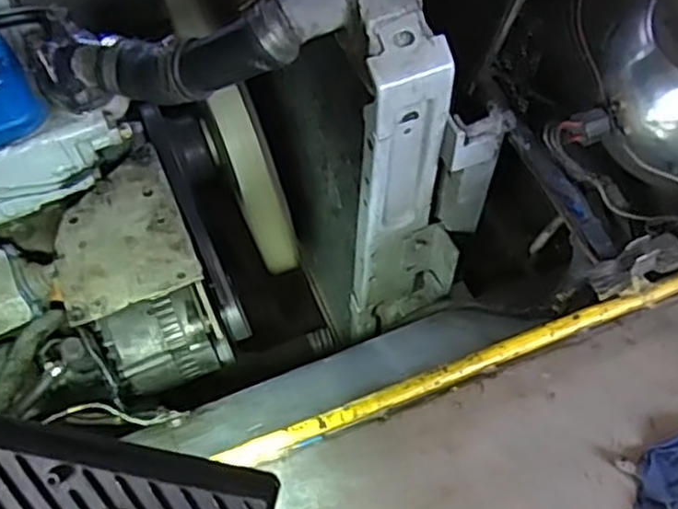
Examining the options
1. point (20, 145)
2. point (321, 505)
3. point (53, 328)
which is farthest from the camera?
point (53, 328)

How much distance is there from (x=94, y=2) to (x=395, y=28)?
0.718m

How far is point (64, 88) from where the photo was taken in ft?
2.501

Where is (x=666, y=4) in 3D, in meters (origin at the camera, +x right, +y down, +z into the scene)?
(0.287, -0.219, 0.651)

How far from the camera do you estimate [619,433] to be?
1.786ft

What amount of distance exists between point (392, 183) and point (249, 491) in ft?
1.459

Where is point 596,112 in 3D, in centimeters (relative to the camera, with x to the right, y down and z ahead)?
(22.2, -12.2, 63.5)

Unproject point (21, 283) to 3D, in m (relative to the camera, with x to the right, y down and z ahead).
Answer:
(-0.359, 0.033, 0.830)

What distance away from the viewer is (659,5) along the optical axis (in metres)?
0.649

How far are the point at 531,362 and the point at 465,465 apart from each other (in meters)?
0.107

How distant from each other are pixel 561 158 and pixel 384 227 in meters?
0.212

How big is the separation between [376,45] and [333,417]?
12.65 inches

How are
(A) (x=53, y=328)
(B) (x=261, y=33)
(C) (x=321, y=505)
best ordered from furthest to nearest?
(A) (x=53, y=328) → (B) (x=261, y=33) → (C) (x=321, y=505)

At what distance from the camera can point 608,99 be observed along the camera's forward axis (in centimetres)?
64.8

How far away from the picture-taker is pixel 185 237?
0.786 m

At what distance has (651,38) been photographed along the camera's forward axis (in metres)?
0.633

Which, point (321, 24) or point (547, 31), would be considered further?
point (547, 31)

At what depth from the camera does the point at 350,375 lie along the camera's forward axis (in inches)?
27.47

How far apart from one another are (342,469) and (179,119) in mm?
604

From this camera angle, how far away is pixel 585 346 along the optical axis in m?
0.588

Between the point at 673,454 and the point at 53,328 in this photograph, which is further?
the point at 53,328

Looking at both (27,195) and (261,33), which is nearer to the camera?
(261,33)

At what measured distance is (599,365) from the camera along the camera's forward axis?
22.66 inches
